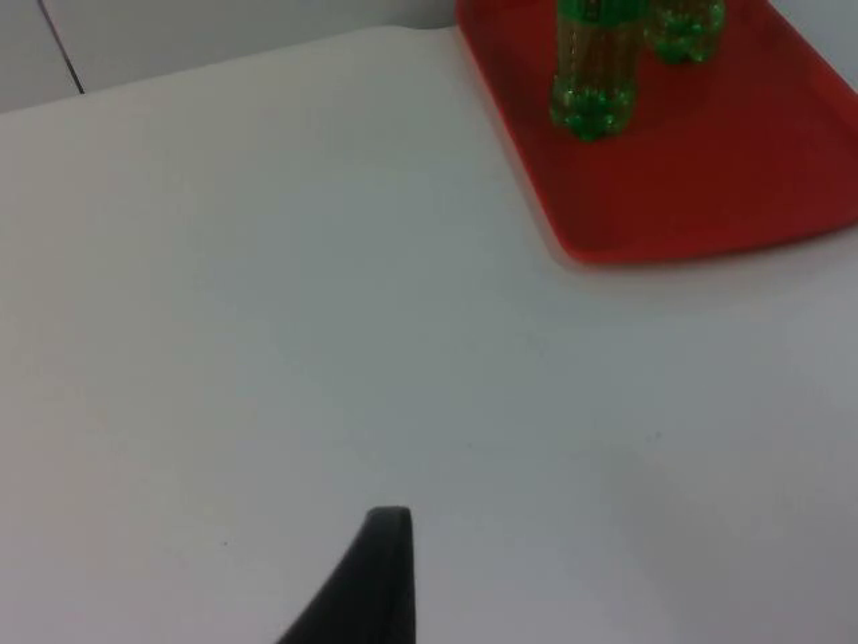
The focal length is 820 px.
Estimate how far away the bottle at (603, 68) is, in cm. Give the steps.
Real span ~ 5.5 cm
Edge pixels: (558, 66), (636, 71)
Span in pixels = sqrt((636 - 558)**2 + (71 - 66)**2) = 78 px
Depth = focal length * real span / span in pixels = 820 * 5.5 / 78 = 57.8 cm
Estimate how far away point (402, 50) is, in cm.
72.0
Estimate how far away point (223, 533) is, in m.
0.436
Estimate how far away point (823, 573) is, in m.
0.402
